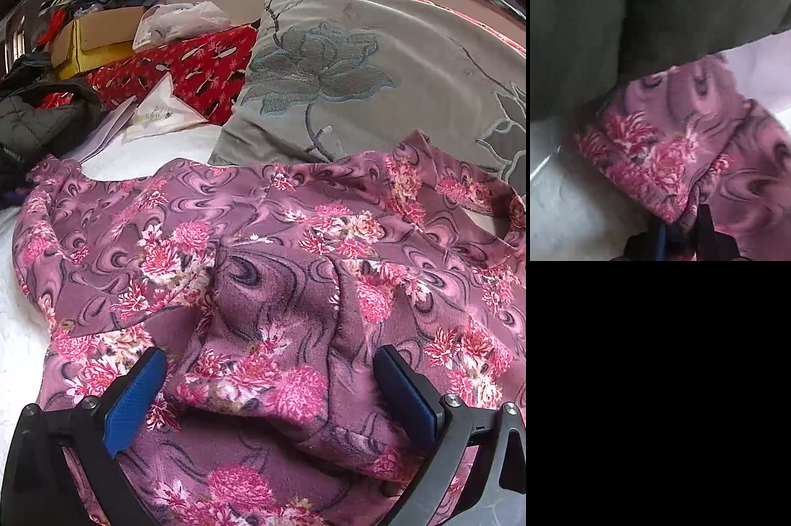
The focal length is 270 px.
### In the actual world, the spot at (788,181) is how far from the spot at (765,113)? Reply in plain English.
Straight line: 41 millimetres.

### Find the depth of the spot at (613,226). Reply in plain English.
It's 111 millimetres away.

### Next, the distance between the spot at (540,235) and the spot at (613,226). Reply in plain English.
approx 33 millimetres

